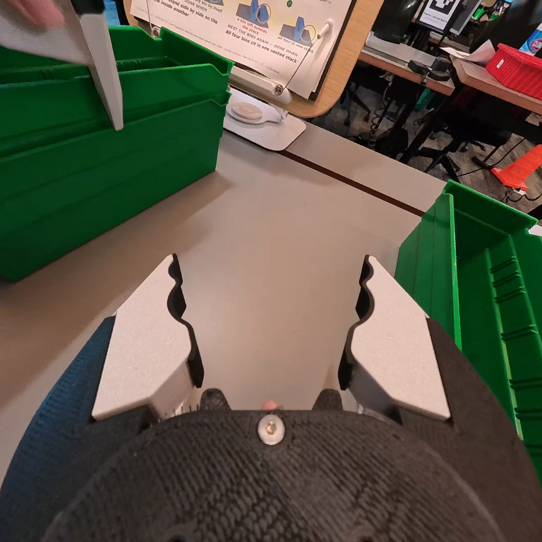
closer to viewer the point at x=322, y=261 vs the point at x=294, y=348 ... The point at x=294, y=348.
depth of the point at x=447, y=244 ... 8 inches.
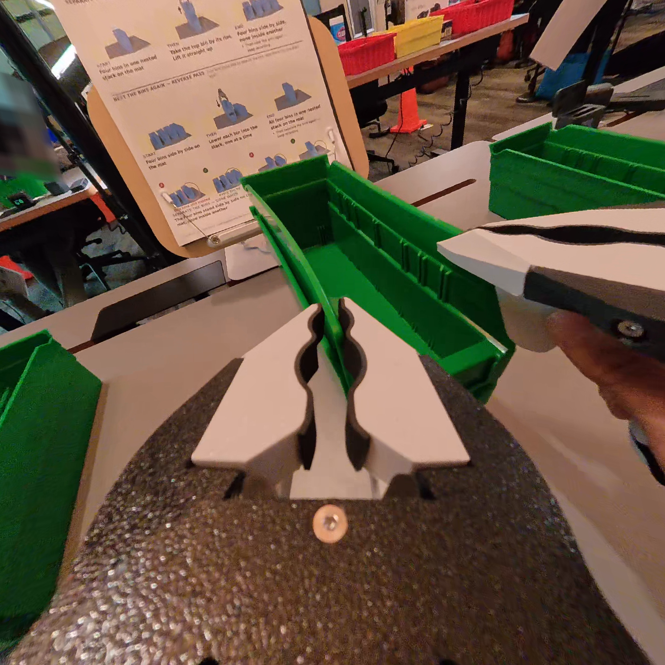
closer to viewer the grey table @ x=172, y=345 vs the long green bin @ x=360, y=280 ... The long green bin.
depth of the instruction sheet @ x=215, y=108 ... 15 inches.
